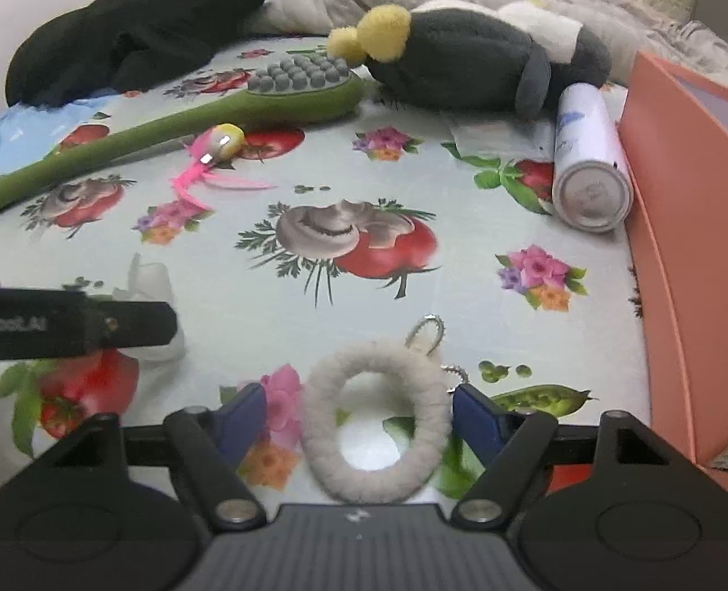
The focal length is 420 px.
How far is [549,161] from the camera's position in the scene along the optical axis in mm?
335

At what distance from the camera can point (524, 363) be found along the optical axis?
0.196m

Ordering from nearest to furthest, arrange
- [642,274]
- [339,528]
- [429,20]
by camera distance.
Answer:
[339,528], [642,274], [429,20]

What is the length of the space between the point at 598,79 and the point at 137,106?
0.568 metres

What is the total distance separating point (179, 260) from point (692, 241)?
0.302 metres

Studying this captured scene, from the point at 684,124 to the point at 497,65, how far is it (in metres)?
0.181

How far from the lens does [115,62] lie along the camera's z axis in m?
0.472

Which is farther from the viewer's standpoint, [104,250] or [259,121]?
[259,121]

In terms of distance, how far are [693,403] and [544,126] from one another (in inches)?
13.35

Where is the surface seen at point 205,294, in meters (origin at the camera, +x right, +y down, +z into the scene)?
(-0.091, 0.000, 0.228)

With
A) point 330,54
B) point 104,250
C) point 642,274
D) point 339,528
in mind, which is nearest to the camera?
point 339,528

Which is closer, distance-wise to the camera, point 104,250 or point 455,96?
point 104,250

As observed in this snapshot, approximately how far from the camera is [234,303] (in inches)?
8.79

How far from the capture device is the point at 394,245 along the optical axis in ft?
0.844

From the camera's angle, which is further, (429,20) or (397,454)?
(429,20)

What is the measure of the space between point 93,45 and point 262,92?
392 mm

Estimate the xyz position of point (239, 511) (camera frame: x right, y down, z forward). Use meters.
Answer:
(-0.021, 0.037, 0.061)

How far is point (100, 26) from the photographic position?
441 mm

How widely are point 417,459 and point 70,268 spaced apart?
26.3 centimetres

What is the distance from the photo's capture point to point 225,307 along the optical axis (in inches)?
8.73

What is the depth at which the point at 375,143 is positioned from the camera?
13.68 inches

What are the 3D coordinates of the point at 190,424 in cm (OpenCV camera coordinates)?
(-4.3, 3.2, 9.2)

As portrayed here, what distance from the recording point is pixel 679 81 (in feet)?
0.872
